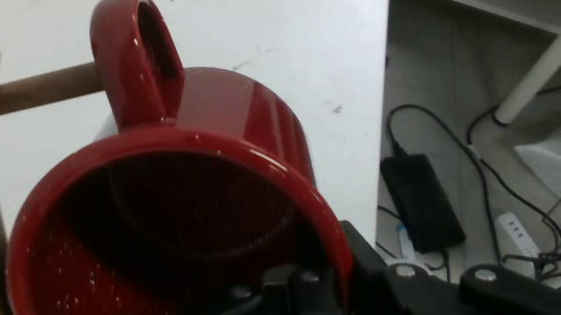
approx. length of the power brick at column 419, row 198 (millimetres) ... 189
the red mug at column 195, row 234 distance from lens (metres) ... 0.23
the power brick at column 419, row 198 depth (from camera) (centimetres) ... 116
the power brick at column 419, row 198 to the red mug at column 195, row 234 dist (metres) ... 0.99
